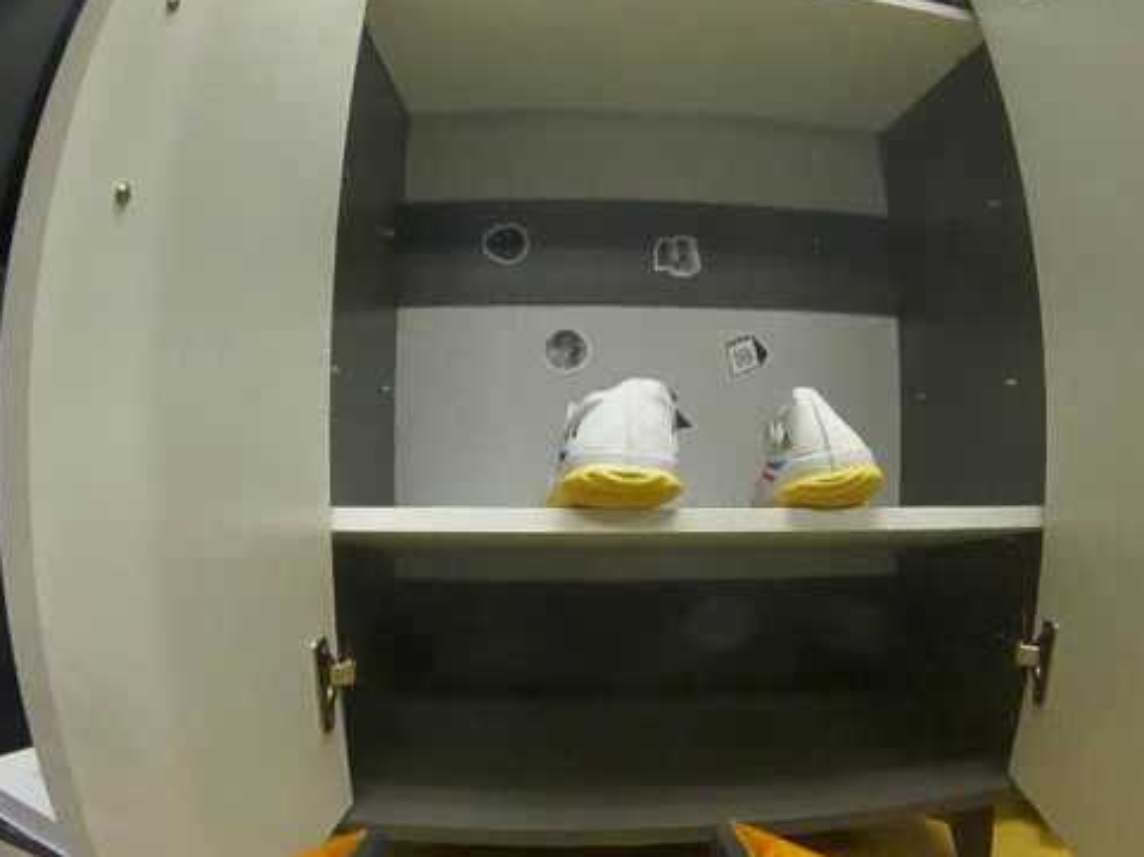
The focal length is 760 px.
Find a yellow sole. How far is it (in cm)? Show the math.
Position in the image: (599, 485)
Edges: (551, 487), (682, 487)
Size in pixels = 682 - 551 = 131 px
Real size ≈ 7.7 cm
Distance = focal length × real size / size in pixels = 760 × 7.7 / 131 = 44.7 cm
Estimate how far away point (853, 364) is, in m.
0.759
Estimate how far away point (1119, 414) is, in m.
0.365
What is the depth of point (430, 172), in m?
0.724
